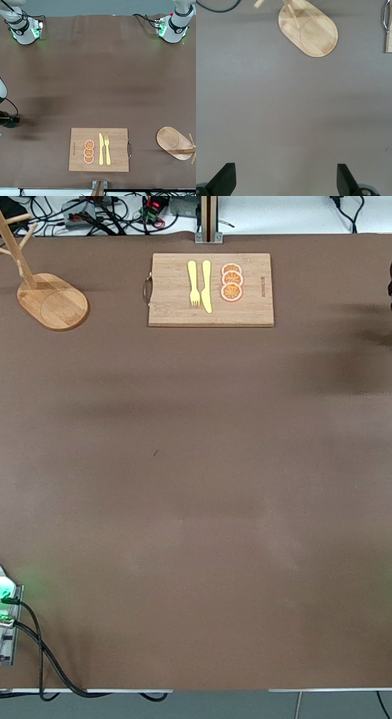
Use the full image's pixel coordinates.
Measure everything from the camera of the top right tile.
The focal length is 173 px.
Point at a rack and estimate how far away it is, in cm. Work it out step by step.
Pixel: (318, 30)
Endpoints: (292, 42), (320, 10)
Apparent span = sqrt((320 - 292)^2 + (42 - 10)^2) = 43 px
Actual span: about 13.6 cm
Depth = focal length * actual span / apparent span = 173 * 13.6 / 43 = 54.7 cm
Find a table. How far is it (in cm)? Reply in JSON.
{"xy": [286, 175], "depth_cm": 69.3}
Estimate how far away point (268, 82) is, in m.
0.627
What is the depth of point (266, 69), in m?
0.618
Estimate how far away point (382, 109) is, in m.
0.635
